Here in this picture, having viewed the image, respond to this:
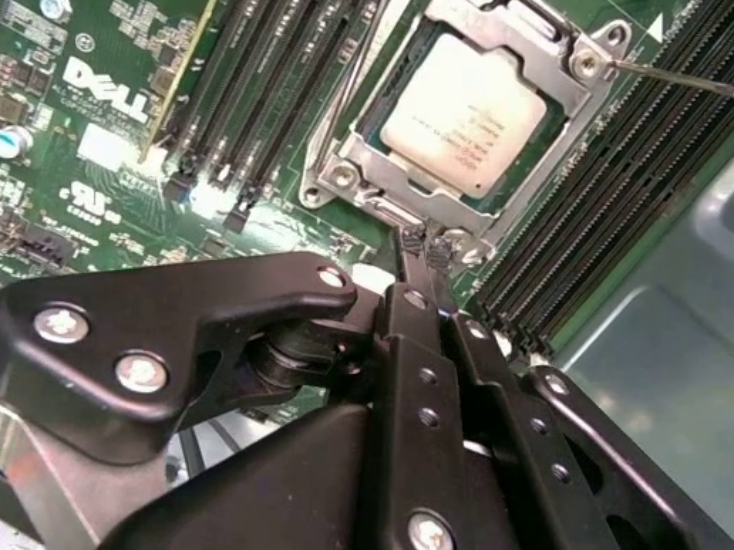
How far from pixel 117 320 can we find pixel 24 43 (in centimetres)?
13.8

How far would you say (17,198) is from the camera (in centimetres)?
19.0

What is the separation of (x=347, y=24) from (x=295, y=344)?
0.350 feet

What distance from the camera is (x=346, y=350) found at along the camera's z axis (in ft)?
0.383

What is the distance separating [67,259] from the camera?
0.200m

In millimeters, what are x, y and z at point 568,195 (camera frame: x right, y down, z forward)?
(71, -28, 198)

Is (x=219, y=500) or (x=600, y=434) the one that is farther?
(x=600, y=434)

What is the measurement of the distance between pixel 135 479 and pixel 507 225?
16.0 cm

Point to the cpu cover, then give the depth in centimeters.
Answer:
(531, 27), 16.7 centimeters

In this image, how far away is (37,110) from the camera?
0.178m

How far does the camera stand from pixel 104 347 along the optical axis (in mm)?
72

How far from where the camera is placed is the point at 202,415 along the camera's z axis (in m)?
0.100

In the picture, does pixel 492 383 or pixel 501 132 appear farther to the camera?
pixel 501 132

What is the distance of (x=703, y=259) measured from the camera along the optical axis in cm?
18.8

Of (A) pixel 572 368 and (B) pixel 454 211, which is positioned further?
(A) pixel 572 368

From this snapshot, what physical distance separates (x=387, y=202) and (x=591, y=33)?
82 mm

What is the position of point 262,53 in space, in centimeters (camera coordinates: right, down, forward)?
(-3.2, -6.7, 17.2)

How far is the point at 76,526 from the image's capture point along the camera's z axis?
0.204 ft
